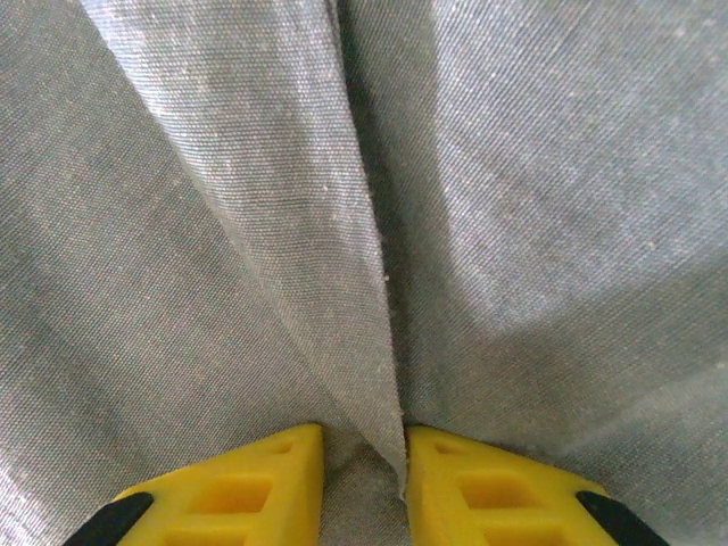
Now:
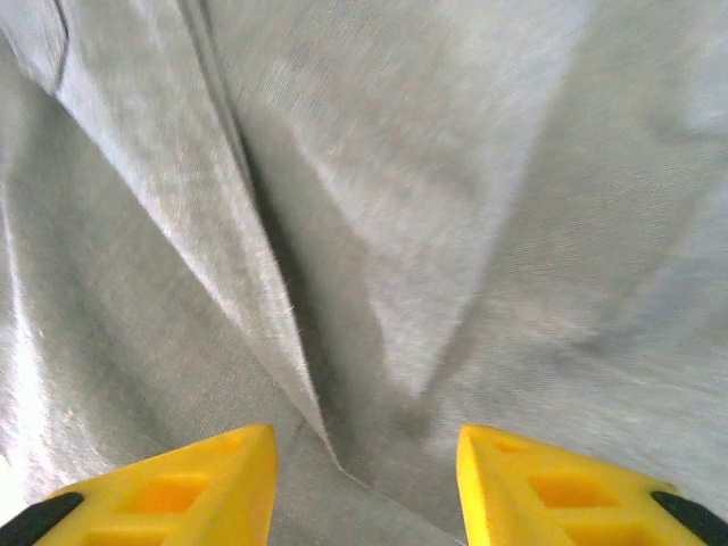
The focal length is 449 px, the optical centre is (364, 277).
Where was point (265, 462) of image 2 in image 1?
on the gripper
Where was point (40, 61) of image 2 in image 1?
out of view
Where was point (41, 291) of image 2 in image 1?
out of view
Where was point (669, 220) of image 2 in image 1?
out of view
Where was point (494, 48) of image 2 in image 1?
out of view
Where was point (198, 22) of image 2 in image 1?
out of view
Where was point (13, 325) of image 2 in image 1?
out of view
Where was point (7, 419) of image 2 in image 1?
out of view
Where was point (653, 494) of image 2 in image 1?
on the gripper
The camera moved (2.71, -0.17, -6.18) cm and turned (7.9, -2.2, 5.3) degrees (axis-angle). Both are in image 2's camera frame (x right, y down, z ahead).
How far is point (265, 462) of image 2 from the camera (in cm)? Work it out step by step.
Same point in image 1: it moves with the camera, so can't triangulate
Depth by eye ≈ 8.5 cm
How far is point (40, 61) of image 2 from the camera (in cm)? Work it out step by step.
Same point in image 1: out of view, so can't triangulate
Depth by eye ≈ 14.6 cm
